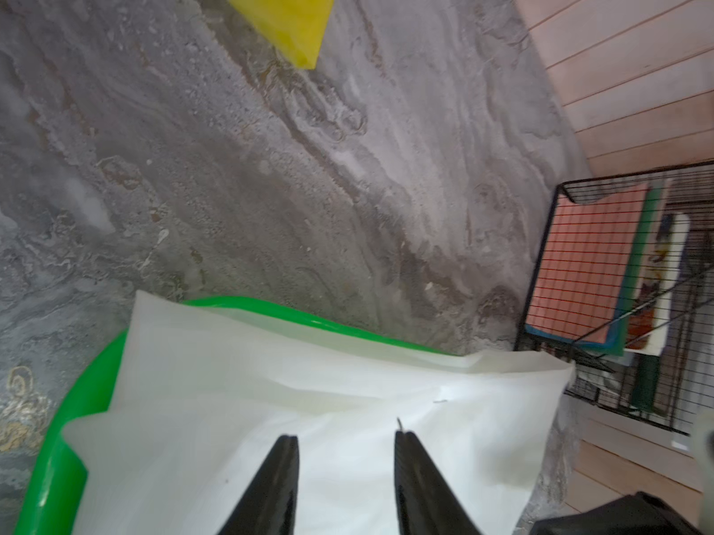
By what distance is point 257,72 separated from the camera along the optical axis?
0.223m

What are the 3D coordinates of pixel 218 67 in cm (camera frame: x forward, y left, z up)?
(20.7, 9.7, 13.0)

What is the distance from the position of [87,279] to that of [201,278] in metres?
0.062

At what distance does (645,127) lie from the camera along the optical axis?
515 mm

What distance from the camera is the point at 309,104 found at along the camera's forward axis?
24.7 cm

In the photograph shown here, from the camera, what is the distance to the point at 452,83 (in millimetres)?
338

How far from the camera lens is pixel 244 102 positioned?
8.59 inches

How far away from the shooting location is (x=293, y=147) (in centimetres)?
24.1

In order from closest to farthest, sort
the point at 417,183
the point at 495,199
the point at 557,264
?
1. the point at 417,183
2. the point at 495,199
3. the point at 557,264

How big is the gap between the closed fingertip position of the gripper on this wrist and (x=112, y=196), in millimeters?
192

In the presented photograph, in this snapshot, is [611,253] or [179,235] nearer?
[179,235]

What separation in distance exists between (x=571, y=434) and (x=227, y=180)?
2.467ft

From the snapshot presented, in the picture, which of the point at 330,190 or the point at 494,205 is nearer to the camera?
the point at 330,190

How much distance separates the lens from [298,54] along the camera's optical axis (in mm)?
217

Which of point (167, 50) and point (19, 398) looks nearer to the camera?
point (19, 398)

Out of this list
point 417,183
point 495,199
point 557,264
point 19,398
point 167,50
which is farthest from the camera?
point 557,264

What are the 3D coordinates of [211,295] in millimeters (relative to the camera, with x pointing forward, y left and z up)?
(212, 105, -19)

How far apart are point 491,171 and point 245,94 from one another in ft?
1.004

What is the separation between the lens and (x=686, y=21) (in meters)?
0.391

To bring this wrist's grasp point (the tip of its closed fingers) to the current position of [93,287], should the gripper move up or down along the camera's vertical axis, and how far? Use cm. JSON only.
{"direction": "up", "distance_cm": 4.0}

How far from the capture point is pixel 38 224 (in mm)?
161

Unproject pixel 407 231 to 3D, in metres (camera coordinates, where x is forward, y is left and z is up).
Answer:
(0.315, -0.052, 0.035)

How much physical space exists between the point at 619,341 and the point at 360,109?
40.0 centimetres

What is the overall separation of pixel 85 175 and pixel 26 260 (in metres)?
0.053

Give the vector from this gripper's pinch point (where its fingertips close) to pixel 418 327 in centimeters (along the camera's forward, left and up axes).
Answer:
(24.0, -7.1, -1.2)

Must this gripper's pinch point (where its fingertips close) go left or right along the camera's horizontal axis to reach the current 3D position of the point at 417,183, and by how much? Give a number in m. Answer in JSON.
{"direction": "right", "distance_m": 0.066}

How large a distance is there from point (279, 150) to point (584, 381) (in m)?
0.604
